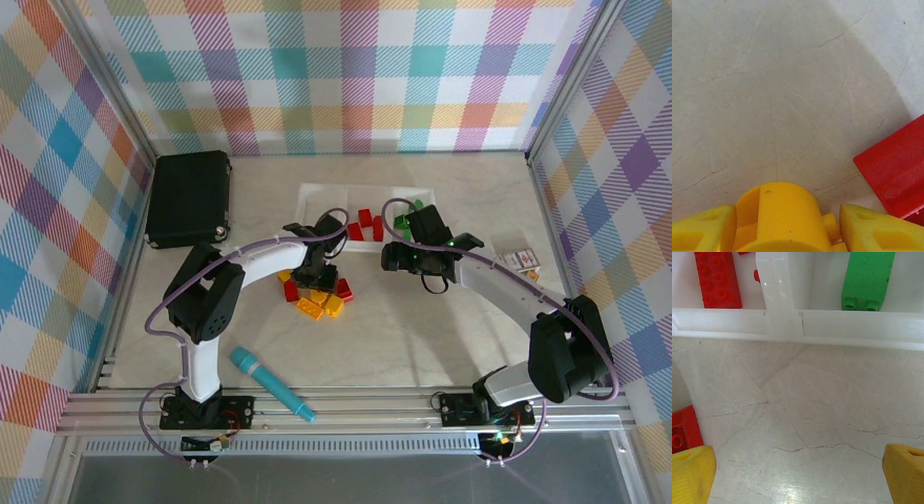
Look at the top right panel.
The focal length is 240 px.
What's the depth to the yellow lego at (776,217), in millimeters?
Somewhere near 74 mm.

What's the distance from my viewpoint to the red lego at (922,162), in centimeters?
The camera is 8 cm from the red lego at (922,162).

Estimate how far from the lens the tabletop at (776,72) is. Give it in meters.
Roughly 0.08 m.

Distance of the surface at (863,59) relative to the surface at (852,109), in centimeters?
Estimated: 2 cm.

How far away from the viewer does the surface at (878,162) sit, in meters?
Close to 0.09 m.

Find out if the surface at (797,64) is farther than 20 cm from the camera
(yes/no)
no

